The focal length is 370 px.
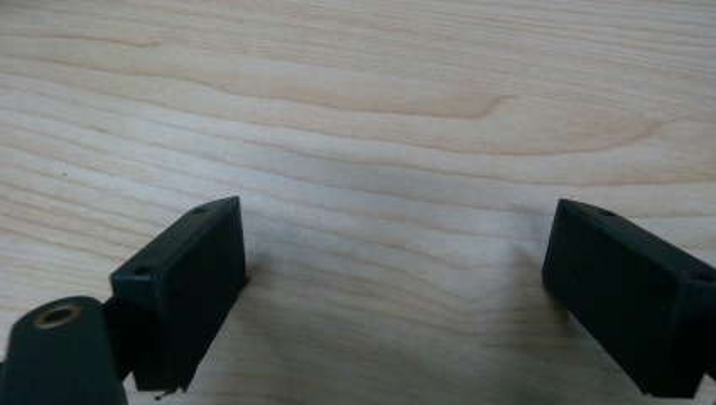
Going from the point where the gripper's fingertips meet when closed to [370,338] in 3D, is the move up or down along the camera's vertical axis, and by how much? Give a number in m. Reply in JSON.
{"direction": "down", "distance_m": 0.028}

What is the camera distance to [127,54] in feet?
0.463

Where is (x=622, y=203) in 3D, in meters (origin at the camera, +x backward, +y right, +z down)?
(-0.110, 0.080, 0.000)

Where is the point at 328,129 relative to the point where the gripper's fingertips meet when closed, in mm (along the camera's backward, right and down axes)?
(-11, -19, -31)

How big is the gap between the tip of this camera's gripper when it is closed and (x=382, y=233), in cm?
0.7

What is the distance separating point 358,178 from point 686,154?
107 millimetres

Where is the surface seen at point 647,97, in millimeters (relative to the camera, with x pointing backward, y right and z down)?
(-129, 103, -37)

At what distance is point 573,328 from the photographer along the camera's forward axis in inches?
3.70

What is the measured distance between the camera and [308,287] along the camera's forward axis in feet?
0.326

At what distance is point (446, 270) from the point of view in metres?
0.101

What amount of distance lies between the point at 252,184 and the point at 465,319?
0.240 ft

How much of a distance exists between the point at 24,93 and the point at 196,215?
0.110m

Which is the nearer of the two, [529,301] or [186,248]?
[186,248]

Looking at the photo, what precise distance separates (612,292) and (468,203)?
47mm

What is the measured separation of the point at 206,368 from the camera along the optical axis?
0.297 feet

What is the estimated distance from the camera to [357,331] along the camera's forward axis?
94 millimetres

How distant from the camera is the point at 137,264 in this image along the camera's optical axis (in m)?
0.061

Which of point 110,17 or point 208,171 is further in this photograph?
point 110,17

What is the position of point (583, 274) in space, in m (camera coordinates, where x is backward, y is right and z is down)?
(-0.077, 0.048, 0.015)

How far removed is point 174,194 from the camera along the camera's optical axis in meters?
0.113

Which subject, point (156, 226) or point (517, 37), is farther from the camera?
point (517, 37)

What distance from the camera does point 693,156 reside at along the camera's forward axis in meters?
0.118

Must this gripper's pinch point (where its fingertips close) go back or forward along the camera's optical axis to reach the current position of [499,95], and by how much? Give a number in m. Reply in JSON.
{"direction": "forward", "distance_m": 0.018}

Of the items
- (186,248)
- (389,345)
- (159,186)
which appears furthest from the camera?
(159,186)

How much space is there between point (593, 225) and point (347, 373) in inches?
2.54

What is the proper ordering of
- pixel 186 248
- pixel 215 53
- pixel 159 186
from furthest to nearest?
pixel 215 53 > pixel 159 186 > pixel 186 248
